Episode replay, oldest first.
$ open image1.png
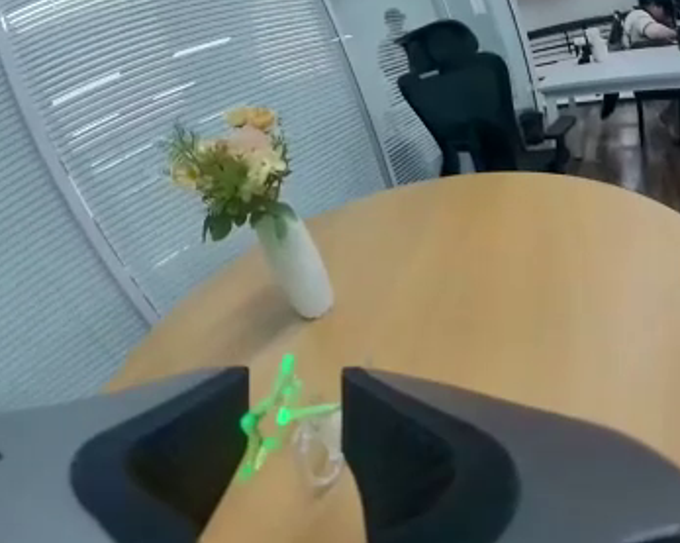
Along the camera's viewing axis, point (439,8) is 55.9 in out.
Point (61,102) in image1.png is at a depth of 17.8 in.
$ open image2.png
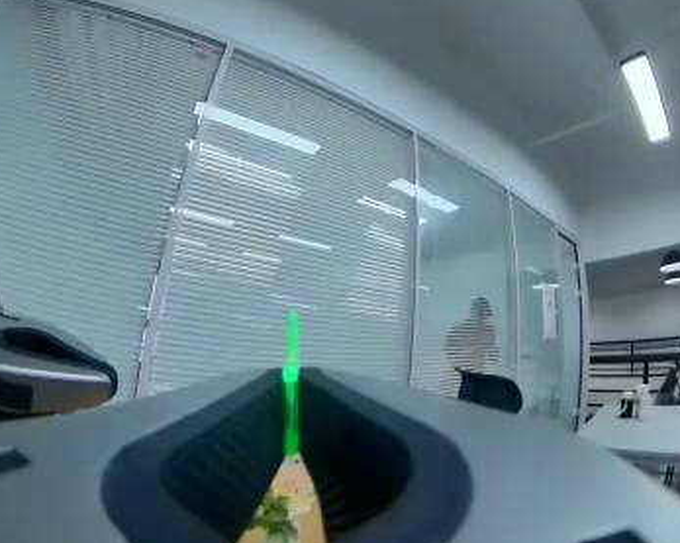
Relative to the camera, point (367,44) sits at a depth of 57.8 in.
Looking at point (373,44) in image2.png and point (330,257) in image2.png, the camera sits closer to point (330,257) in image2.png.
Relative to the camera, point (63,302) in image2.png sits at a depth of 25.5 in.
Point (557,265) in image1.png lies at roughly 15.0 in from the camera.
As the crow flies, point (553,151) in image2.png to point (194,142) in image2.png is 153.2 in.
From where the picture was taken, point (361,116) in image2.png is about 53.5 in away.
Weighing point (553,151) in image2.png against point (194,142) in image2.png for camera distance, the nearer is point (194,142) in image2.png.
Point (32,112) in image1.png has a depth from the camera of 16.1 in.
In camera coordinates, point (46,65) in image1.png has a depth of 15.4 in.
